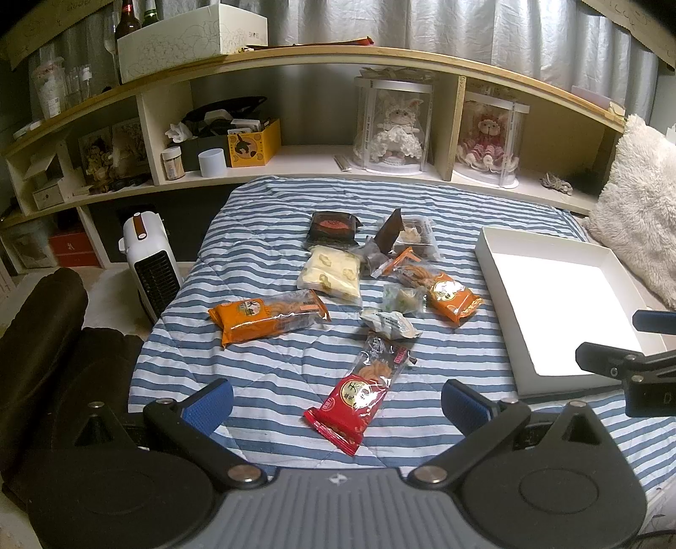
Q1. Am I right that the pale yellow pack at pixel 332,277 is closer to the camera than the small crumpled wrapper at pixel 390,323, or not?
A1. no

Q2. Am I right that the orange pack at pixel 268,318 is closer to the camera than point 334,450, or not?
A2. no

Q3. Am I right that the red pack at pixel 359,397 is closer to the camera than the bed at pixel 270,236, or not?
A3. yes

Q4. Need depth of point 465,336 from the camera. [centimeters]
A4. 38.7

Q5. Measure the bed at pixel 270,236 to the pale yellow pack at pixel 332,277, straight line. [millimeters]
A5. 154

